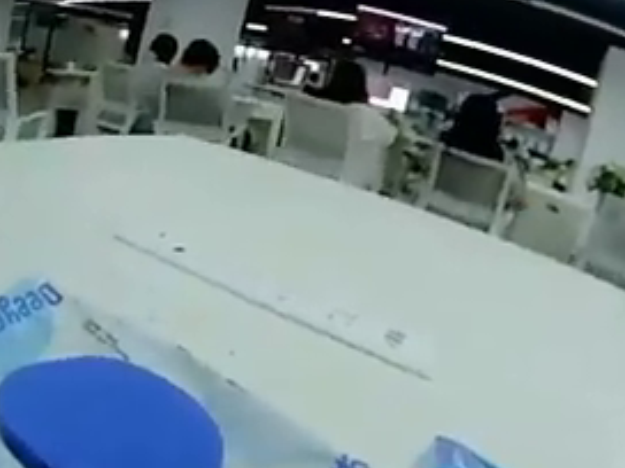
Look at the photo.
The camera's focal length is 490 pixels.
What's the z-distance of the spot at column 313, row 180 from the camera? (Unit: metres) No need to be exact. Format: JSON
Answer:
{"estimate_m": 0.9}
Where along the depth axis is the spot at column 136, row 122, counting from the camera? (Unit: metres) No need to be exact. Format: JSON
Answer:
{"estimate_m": 3.4}
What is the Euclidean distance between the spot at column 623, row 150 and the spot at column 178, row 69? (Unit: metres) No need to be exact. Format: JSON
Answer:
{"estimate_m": 4.6}
